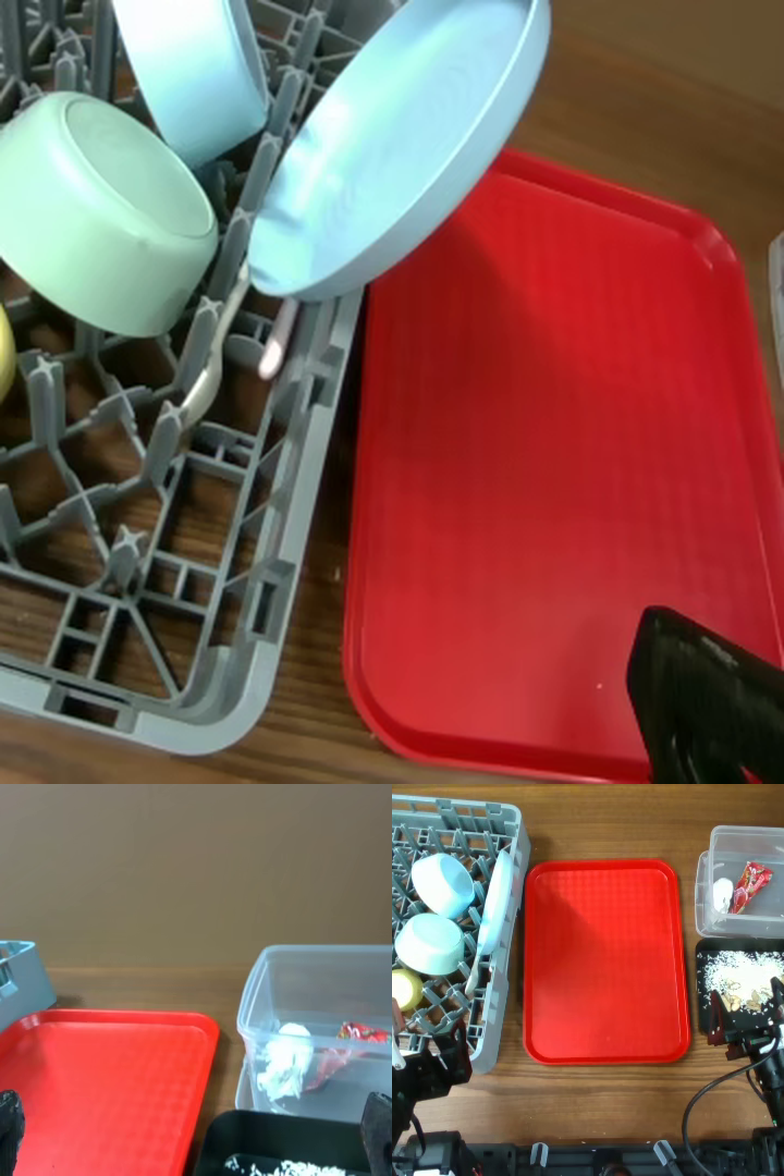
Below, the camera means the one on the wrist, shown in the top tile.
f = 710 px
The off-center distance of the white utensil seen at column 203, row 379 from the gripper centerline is 42 mm left.
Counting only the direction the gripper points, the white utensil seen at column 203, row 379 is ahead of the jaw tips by 231 mm.
